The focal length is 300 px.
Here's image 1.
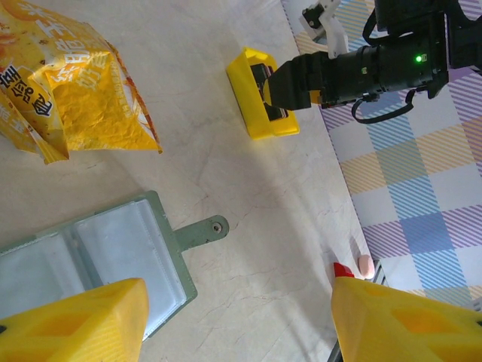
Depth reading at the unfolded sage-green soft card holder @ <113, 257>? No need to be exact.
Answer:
213 mm
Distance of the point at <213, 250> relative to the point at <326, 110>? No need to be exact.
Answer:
582 mm
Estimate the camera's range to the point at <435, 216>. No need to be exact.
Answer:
664 mm
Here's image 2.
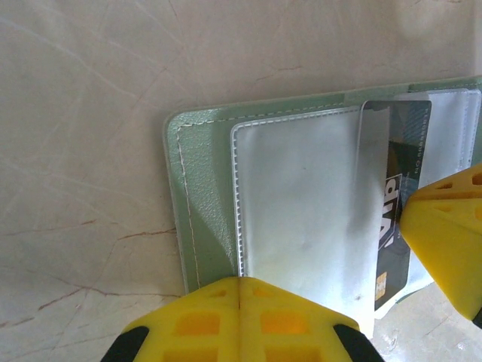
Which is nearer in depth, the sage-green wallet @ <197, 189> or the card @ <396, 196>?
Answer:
The sage-green wallet
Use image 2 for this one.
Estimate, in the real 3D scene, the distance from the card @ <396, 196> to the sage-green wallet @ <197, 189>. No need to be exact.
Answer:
85 mm
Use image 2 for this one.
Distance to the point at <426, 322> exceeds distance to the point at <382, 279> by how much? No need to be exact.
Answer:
46 mm
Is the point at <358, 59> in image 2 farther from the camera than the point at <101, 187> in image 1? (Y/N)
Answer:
N
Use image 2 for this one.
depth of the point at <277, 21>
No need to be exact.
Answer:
84 mm
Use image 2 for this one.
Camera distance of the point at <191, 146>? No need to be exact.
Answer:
77 mm
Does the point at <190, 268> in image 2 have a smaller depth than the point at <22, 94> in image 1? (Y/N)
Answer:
Y
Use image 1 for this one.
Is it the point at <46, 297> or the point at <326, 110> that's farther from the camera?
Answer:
The point at <326, 110>
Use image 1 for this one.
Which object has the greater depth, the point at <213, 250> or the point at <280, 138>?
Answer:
The point at <280, 138>
